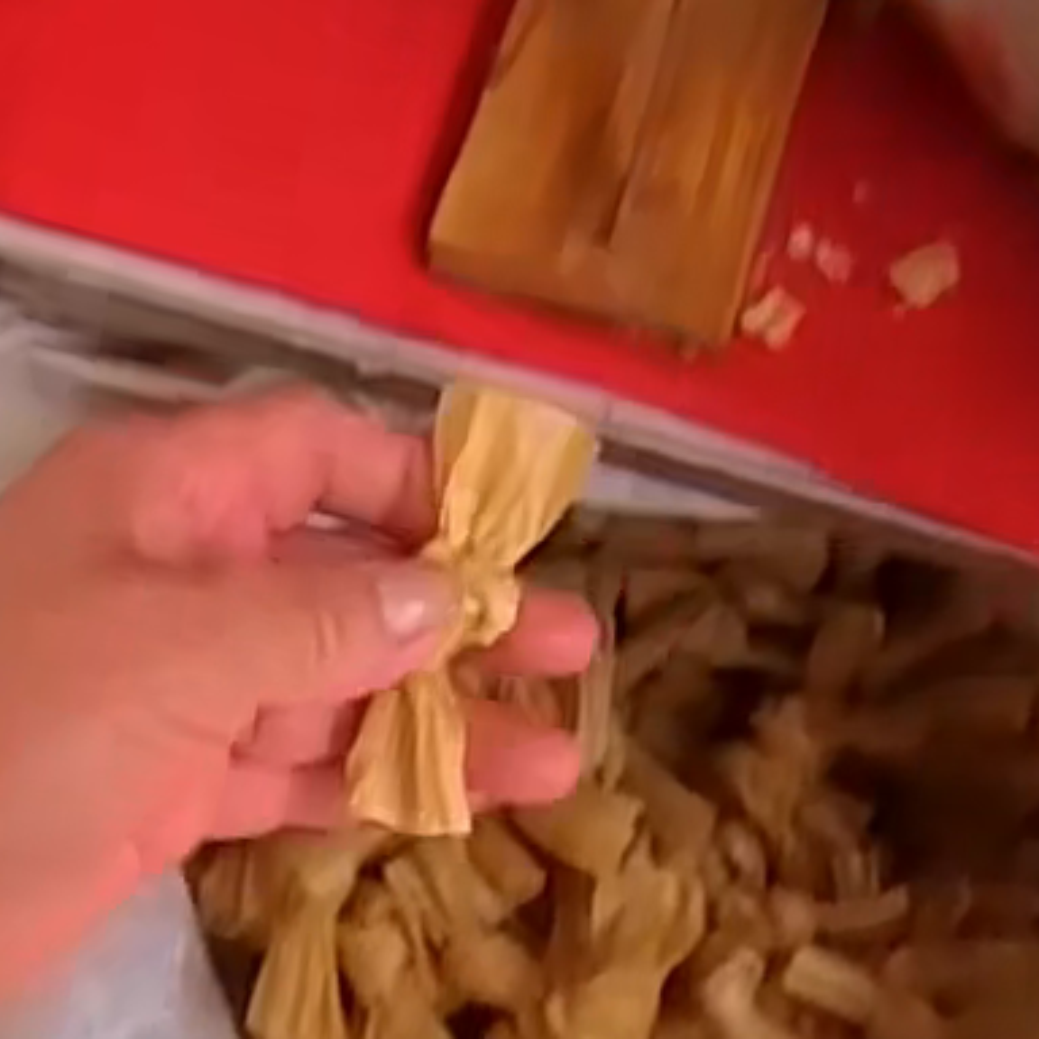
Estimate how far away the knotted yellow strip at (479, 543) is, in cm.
28.4
